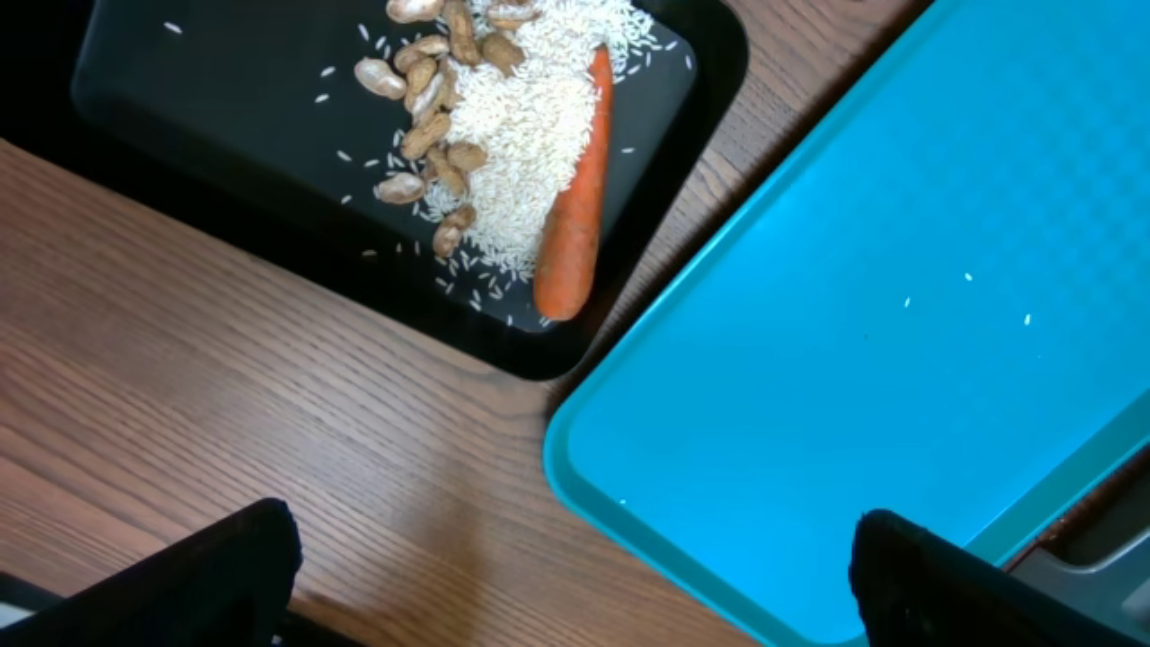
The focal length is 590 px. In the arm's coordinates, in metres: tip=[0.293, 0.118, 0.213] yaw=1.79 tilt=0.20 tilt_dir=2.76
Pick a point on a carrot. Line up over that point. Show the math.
Carrot: at (568, 250)
Going straight down, the gripper lands at: (529, 274)
Offset right in the picture: about 0.018 m
Offset up in the picture: about 0.013 m
Picture right, in the arm's axes = (cos(yaw), sin(yaw)) = (cos(1.79), sin(1.79)) = (-0.217, 0.976)
Picture up, in the arm's axes = (-sin(yaw), cos(yaw)) = (-0.976, -0.217)
Move = offset right * picture right + offset up * picture up = 0.018 * (-0.217, 0.976) + 0.013 * (-0.976, -0.217) = (-0.017, 0.015) m
New position = tip + move = (0.293, 0.118) + (-0.017, 0.015) = (0.276, 0.133) m
Distance to move = sqrt((-0.017)^2 + 0.015^2) = 0.023 m
Lined up to begin with (within 0.02 m)? 0.023 >= 0.02, so no
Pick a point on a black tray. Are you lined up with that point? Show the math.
Black tray: at (173, 150)
Going straight down, the gripper lands at: (529, 274)
Offset right in the picture: about -0.165 m
Offset up in the picture: about 0.057 m
Picture right, in the arm's axes = (cos(yaw), sin(yaw)) = (cos(1.79), sin(1.79)) = (-0.217, 0.976)
Picture up, in the arm's axes = (-sin(yaw), cos(yaw)) = (-0.976, -0.217)
Move = offset right * picture right + offset up * picture up = -0.165 * (-0.217, 0.976) + 0.057 * (-0.976, -0.217) = (-0.020, -0.173) m
New position = tip + move = (0.293, 0.118) + (-0.020, -0.173) = (0.273, -0.055) m
Distance to move = sqrt((-0.020)^2 + (-0.173)^2) = 0.174 m
Lined up (within 0.02 m)? 0.174 >= 0.02, so no
